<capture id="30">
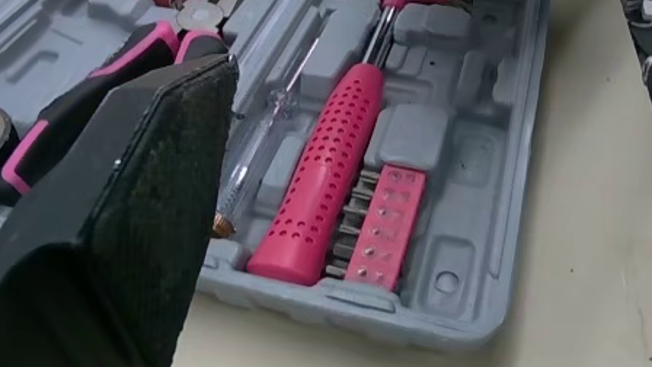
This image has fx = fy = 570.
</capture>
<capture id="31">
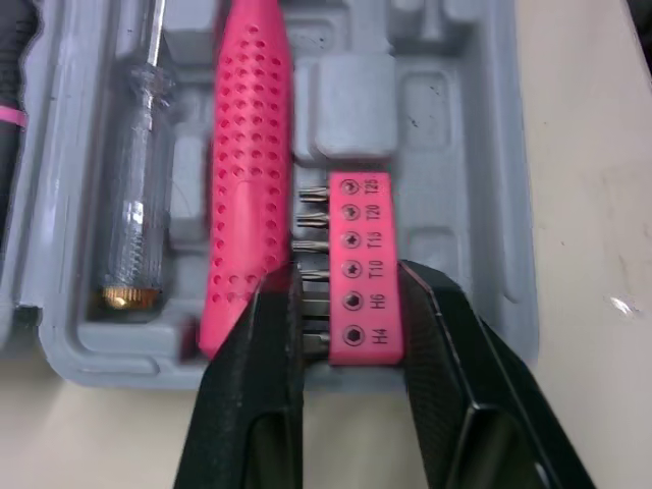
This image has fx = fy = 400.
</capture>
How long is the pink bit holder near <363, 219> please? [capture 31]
4.7 cm or so.
